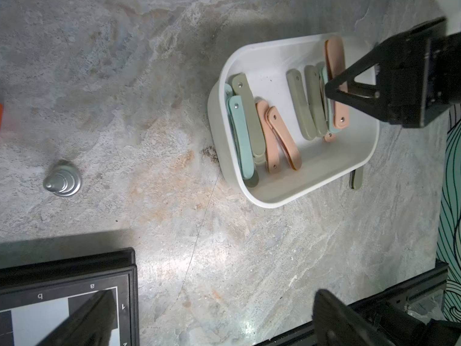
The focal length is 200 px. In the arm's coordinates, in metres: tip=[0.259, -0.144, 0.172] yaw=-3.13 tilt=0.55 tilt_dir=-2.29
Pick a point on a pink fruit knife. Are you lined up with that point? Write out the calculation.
Pink fruit knife: pixel (335, 60)
Spot straight below the gripper: (159, 219)
Error right in the image ~ 0.202 m
Error up in the image ~ 0.178 m
Image right, in the arm's axes = (cos(yaw), sin(yaw)) = (cos(-3.13), sin(-3.13)) = (-1.000, -0.012)
Image up, in the arm's axes = (-sin(yaw), cos(yaw)) = (0.012, -1.000)
Move = error right * image right + error up * image up = 0.202 * (-1.000, -0.012) + 0.178 * (0.012, -1.000) = (-0.200, -0.180) m
Goal = tip + move = (0.259, -0.144) + (-0.200, -0.180) = (0.059, -0.324) m
Distance to move = sqrt((-0.200)**2 + (-0.180)**2) = 0.269 m
Lined up (within 0.02 m)? 0.269 >= 0.02, so no
